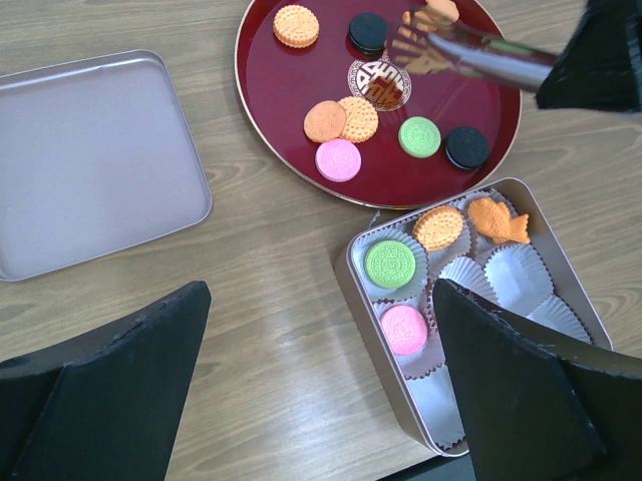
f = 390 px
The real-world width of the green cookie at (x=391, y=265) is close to 4.5 centimeters.
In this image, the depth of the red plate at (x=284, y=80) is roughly 39.3 centimeters.
